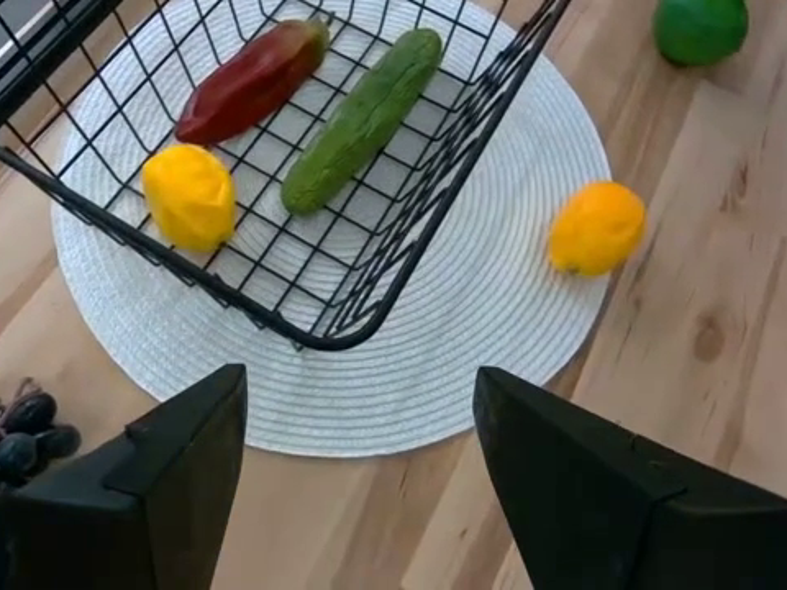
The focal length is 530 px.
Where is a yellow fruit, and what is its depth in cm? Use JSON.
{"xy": [599, 223], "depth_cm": 30.8}
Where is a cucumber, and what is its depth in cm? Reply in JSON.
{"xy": [373, 112], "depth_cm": 33.0}
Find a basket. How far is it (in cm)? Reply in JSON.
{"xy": [313, 272], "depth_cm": 33.0}
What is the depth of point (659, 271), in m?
0.347
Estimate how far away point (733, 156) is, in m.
0.381
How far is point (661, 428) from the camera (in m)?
0.314
